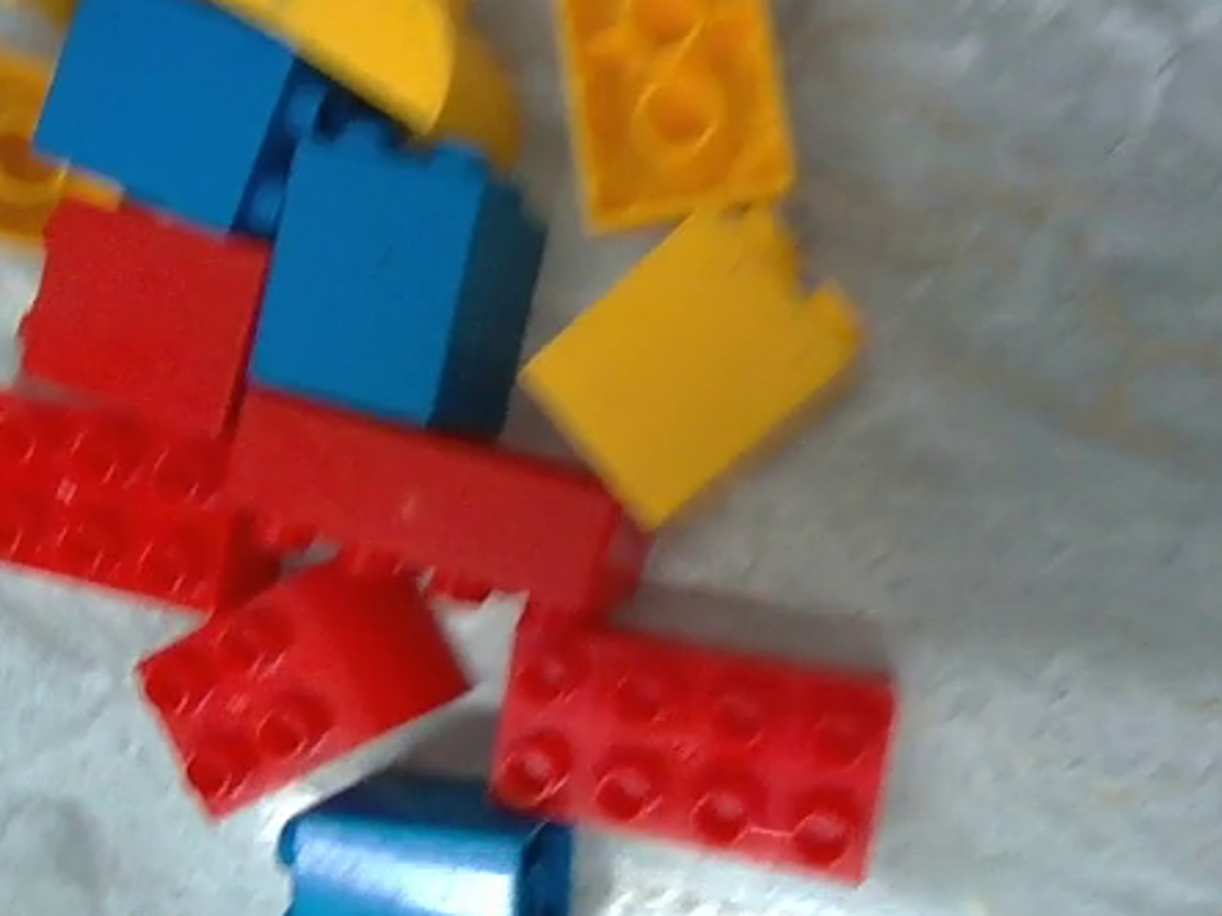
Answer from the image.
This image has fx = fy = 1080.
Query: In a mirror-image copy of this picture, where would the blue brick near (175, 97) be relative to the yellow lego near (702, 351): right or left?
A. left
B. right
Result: B.
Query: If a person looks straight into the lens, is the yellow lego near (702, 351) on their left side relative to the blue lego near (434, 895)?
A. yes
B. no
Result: A.
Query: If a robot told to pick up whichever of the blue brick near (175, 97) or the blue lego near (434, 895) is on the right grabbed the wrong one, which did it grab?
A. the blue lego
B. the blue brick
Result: B.
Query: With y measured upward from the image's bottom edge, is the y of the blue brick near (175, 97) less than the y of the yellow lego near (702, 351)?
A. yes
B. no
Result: B.
